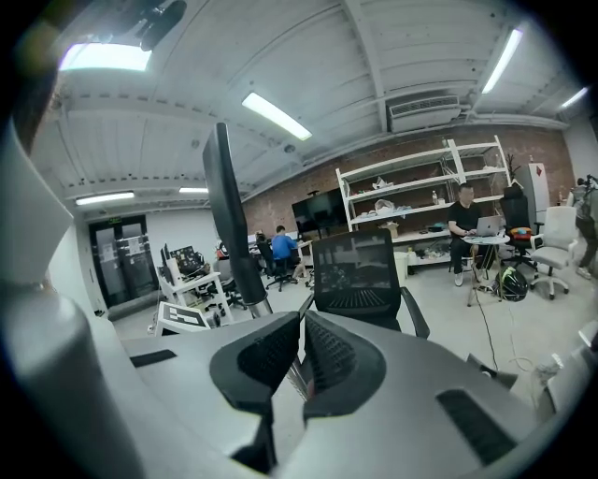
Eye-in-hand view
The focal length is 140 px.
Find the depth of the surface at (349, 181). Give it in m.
About 2.93 m
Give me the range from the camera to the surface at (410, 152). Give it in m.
About 2.26 m
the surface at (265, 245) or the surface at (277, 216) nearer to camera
The surface at (265, 245)
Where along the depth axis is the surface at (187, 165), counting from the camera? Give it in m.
About 2.41 m
